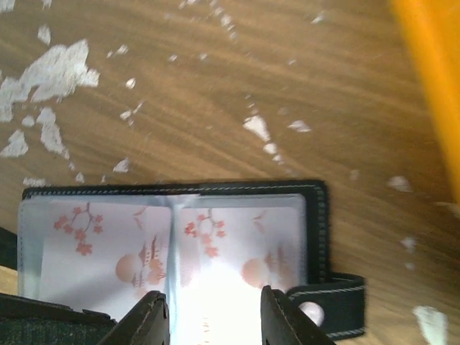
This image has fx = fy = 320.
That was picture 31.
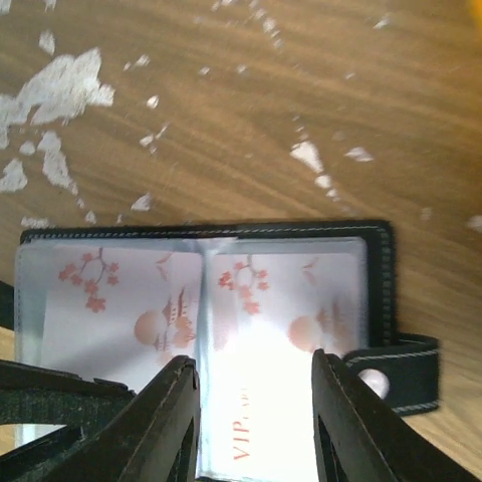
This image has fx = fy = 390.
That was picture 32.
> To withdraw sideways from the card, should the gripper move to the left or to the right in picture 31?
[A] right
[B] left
A
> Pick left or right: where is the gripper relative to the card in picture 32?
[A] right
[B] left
A
